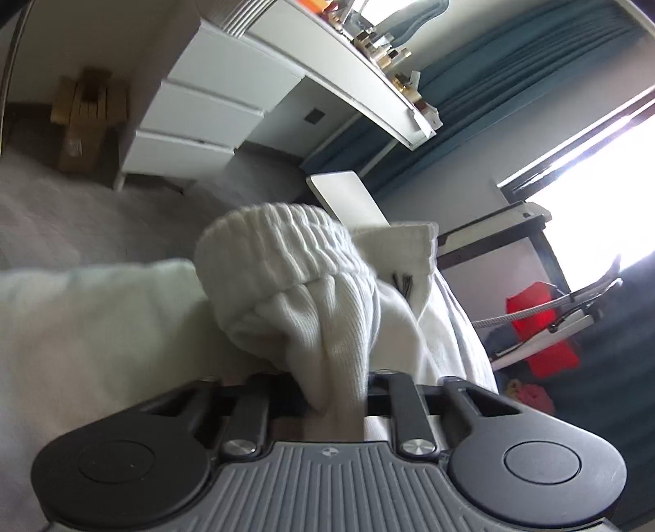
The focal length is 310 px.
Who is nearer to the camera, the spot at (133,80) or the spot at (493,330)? The spot at (133,80)
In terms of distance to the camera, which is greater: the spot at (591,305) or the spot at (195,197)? The spot at (195,197)
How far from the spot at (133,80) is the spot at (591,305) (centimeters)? 166.0 cm
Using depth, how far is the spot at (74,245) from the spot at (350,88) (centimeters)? 97.9 cm
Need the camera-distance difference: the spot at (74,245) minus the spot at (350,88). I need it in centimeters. -23.0 cm
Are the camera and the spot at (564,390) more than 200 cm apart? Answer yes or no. No
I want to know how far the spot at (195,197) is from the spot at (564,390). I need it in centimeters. 192.8 cm
